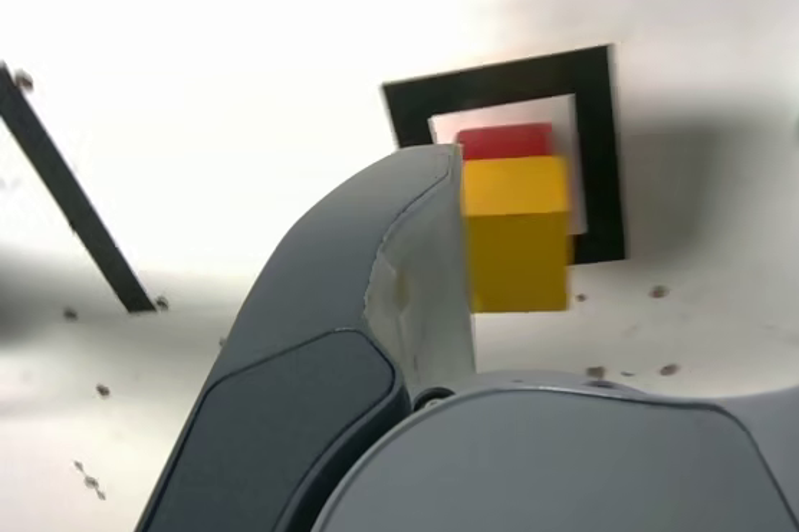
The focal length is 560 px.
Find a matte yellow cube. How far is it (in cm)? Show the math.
Pixel: (515, 197)
Endpoints: (513, 159), (522, 311)
Span in the image = √((522 − 513)² + (311 − 159)²) = 152 px
True span ≈ 5.5 cm
Distance = focal length × true span ÷ span in the image = 560 × 5.5 ÷ 152 = 20.3 cm
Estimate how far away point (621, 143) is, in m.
0.244
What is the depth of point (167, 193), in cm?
28.4
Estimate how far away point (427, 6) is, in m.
0.224
